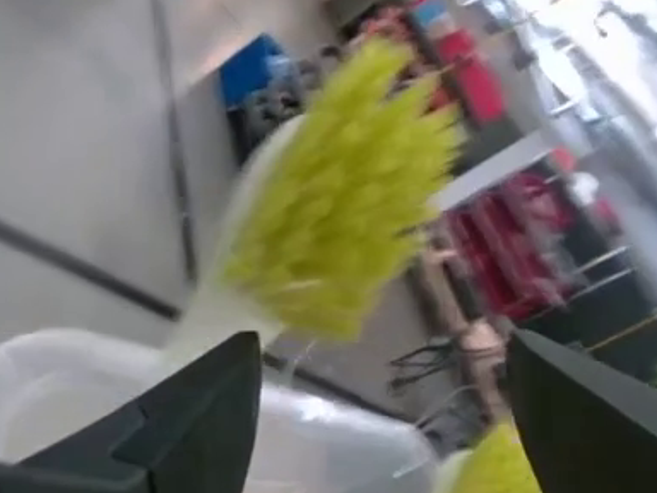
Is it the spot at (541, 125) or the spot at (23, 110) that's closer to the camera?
spot at (23, 110)
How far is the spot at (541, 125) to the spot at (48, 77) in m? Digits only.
3.9
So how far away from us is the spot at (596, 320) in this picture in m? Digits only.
4.3
